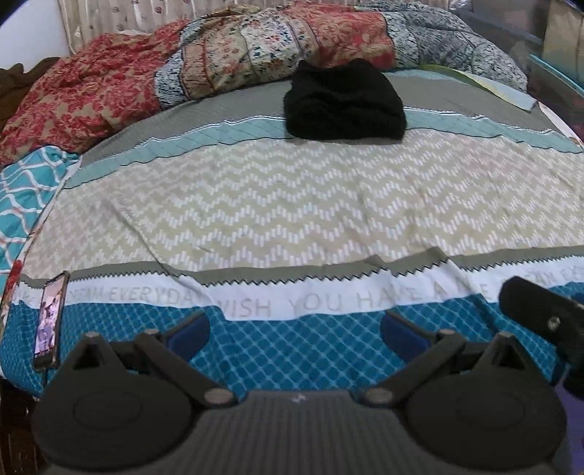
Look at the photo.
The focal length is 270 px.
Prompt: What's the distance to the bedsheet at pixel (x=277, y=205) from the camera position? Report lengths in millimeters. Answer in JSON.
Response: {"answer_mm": 328}

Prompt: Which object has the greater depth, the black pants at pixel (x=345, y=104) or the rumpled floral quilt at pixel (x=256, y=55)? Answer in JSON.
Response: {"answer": "rumpled floral quilt"}

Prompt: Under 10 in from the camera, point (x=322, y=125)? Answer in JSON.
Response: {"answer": false}

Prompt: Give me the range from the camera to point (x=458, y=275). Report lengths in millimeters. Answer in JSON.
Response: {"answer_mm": 224}

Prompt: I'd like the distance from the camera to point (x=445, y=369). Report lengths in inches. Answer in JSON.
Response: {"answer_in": 2.8}

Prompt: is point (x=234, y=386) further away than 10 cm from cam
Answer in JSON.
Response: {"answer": true}

